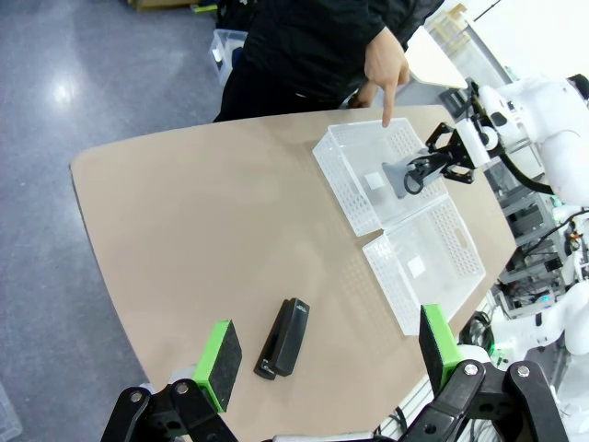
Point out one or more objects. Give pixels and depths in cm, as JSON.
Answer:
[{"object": "grey pouch", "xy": [397, 177], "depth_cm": 55.6}, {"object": "tan table", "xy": [184, 221], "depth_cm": 46.3}, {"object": "black stapler", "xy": [283, 335], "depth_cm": 42.8}]

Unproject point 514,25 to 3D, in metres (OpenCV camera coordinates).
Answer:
(2.275, -2.075, 2.459)

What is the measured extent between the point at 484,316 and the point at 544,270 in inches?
72.24

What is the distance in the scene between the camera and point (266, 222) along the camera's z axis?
534 millimetres

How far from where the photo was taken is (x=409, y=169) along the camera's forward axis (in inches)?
21.05

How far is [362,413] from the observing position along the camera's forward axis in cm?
49.1

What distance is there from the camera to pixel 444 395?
0.074m

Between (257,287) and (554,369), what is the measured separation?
12.099 ft

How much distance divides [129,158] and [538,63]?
12.150 ft

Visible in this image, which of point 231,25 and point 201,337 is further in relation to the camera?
point 231,25

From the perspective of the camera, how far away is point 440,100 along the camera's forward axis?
2.984m

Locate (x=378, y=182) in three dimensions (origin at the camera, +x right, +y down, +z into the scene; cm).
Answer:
(18.5, -9.6, 71.9)

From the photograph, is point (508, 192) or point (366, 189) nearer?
point (366, 189)

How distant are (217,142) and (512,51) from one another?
357.1cm

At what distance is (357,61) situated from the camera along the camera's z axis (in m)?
0.692

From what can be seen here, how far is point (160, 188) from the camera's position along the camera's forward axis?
0.460 m

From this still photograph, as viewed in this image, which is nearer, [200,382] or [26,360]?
[200,382]

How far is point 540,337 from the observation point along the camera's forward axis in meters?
0.794
